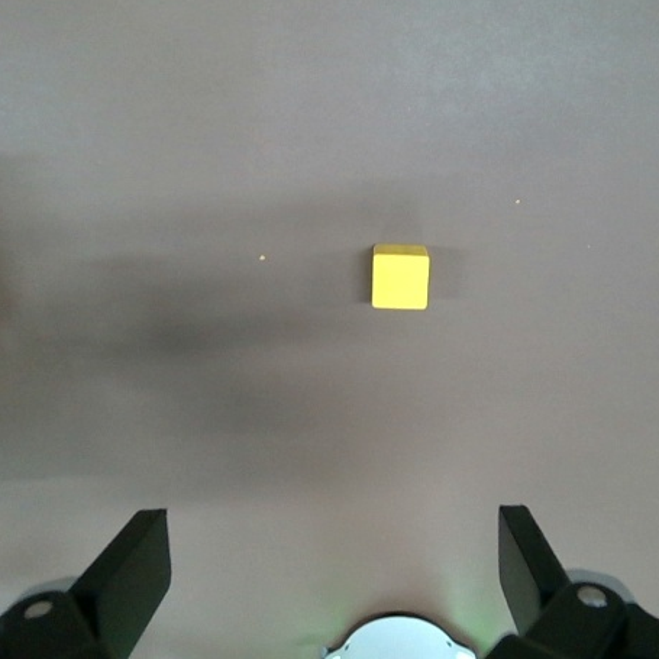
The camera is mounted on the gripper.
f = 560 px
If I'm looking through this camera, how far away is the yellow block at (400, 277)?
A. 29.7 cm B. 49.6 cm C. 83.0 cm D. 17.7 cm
B
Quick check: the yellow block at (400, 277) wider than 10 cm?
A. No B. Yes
A
